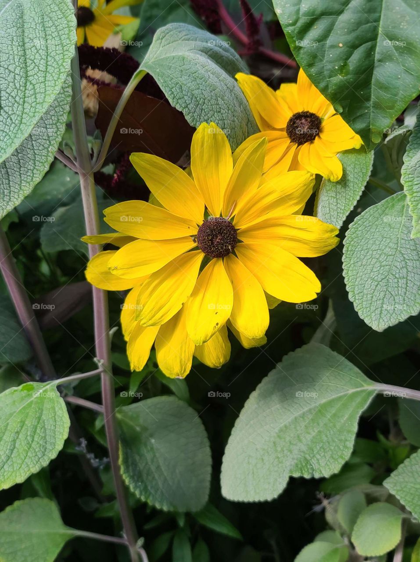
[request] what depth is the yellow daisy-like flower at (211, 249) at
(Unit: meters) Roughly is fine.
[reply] 0.30 meters
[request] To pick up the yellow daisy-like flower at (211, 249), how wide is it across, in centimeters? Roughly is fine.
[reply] 10 centimeters
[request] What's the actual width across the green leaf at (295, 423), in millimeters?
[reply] 50 millimeters
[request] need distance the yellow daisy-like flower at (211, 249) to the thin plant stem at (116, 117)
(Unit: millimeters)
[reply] 63 millimeters
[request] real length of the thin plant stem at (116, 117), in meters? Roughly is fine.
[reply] 0.04 meters
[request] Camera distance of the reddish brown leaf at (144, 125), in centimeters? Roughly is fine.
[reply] 33 centimeters
